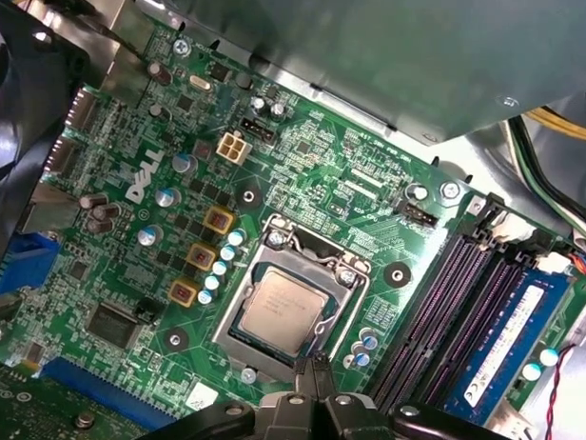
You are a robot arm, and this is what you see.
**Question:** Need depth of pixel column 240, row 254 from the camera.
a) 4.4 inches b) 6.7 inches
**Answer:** b

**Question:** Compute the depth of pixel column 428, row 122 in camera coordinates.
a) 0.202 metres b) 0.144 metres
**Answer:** b

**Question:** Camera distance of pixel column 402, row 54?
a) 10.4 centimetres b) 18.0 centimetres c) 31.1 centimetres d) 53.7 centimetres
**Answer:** a

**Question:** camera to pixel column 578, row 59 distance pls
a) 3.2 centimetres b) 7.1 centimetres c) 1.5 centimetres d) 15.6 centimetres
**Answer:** b

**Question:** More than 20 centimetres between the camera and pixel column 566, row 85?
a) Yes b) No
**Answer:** b

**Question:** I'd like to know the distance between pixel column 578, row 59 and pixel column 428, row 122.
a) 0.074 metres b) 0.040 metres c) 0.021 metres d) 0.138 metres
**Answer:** a

